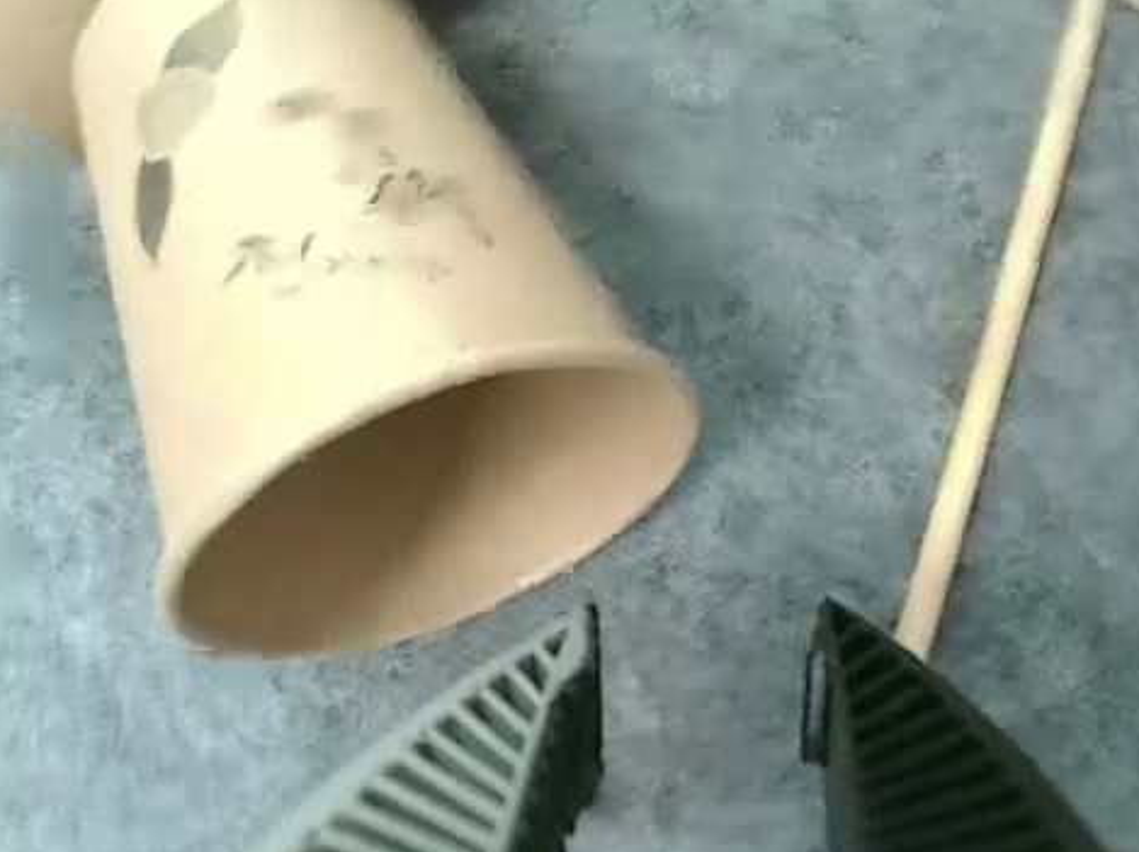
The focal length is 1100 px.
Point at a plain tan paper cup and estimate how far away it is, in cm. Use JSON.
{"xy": [423, 462], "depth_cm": 15.9}
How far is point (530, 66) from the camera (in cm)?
17.4
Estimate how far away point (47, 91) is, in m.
0.143
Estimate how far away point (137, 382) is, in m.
0.124
